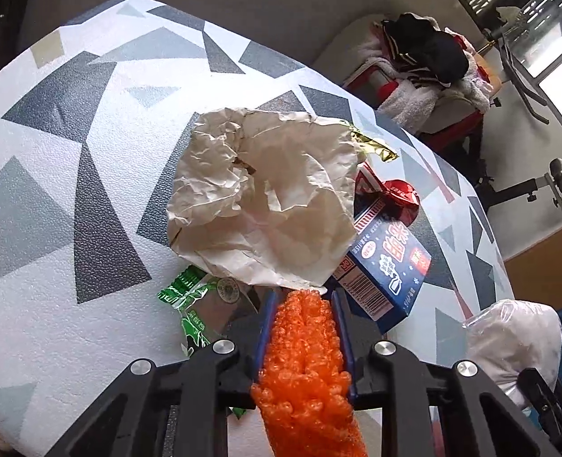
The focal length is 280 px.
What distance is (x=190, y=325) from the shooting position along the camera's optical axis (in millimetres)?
136

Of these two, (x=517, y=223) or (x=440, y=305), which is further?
(x=517, y=223)

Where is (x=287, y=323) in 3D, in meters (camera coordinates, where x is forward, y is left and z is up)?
(0.094, -0.002, -0.034)

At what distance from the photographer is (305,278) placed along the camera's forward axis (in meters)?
0.158

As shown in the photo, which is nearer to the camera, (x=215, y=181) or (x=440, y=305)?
(x=215, y=181)

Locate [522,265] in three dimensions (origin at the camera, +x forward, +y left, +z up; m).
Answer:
(0.745, -0.910, -0.146)

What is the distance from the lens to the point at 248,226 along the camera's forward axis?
0.539 ft

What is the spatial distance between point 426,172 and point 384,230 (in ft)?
1.065

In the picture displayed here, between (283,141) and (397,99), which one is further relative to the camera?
(397,99)

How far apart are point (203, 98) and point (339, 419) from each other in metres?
0.303

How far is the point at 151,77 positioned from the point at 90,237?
0.638 ft

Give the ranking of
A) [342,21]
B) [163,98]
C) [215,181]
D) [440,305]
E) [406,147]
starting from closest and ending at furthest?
[215,181] → [163,98] → [440,305] → [406,147] → [342,21]

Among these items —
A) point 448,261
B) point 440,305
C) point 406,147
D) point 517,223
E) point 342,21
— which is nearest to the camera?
point 440,305

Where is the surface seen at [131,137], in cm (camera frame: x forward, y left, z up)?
(20.5, 13.1, 7.8)

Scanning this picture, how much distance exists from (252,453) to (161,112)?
11.43 inches

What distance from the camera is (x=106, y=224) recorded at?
0.164 metres

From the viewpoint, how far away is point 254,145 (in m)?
0.164

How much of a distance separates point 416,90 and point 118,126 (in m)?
0.944

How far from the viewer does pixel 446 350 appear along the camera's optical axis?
0.257 meters

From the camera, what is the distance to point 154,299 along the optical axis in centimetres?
15.9

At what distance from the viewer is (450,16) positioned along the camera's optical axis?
35.91 inches

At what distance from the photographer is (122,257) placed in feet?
0.529

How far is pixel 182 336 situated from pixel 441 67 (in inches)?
39.49
